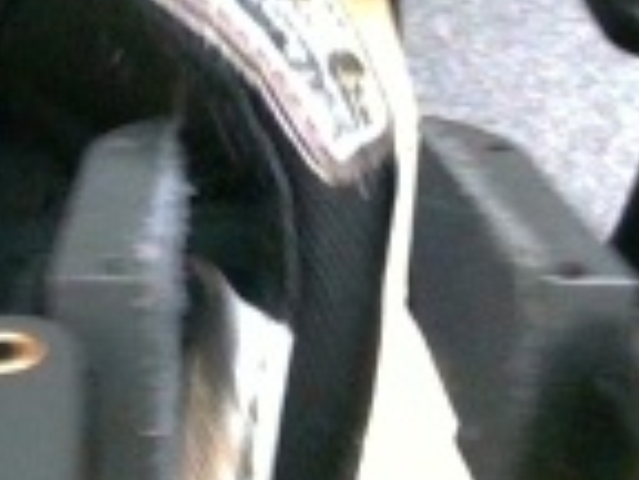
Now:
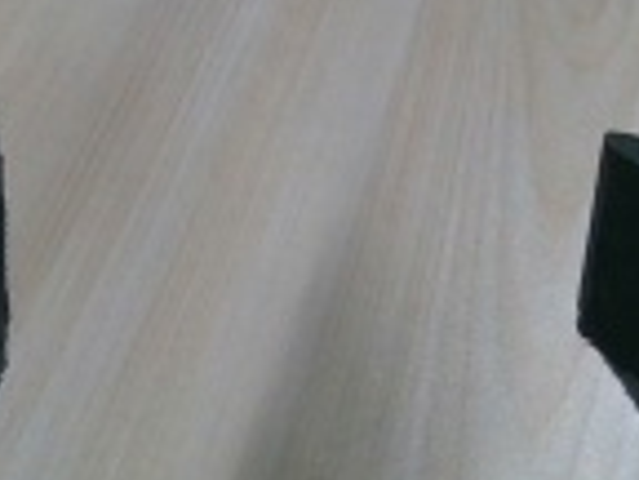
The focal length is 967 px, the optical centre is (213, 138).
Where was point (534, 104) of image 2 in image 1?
out of view
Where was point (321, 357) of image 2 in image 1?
out of view
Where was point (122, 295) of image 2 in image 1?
out of view
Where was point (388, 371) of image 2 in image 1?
out of view
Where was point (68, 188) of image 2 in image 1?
out of view
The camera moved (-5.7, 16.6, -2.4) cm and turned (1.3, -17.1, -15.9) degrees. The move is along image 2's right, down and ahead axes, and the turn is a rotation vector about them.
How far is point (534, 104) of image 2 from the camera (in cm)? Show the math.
In image 1: out of view, so can't triangulate
Depth by eye: about 20.0 cm
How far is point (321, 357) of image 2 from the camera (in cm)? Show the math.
In image 1: out of view, so can't triangulate
Depth by eye: about 16.9 cm
